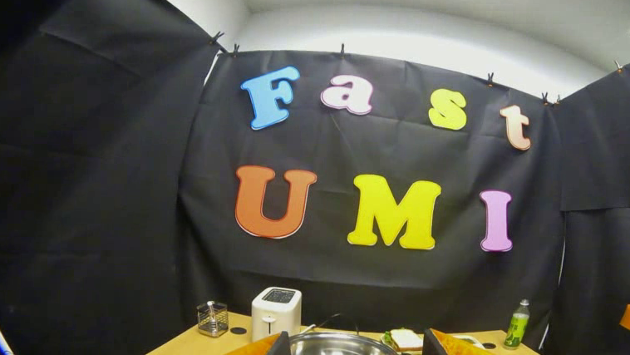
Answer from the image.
Q: distance camera the spot at pixel (219,218)
[mm] Roughly is fine.
A: About 961 mm.
Q: Estimate the real-world distance between the spot at pixel (310,312) and the spot at pixel (553,242). [mm] Roughly is fine.
A: About 1088 mm.
Q: quick q: the spot at pixel (499,159) under 660 mm from the cam? Return a boolean.
A: False
